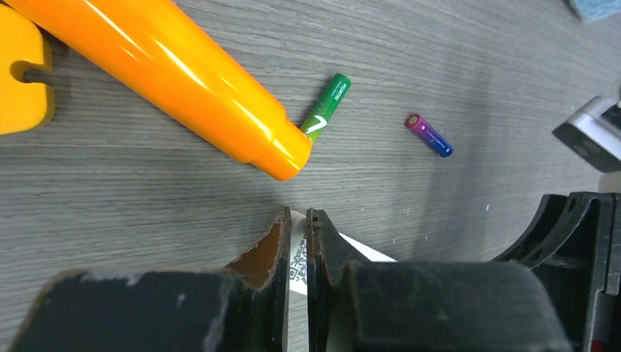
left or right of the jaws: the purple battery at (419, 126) right
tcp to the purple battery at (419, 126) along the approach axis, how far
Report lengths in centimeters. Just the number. 7.2
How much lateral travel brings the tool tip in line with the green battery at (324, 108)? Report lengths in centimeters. 1.1 right
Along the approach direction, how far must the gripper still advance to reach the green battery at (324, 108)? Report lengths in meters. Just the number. 0.048
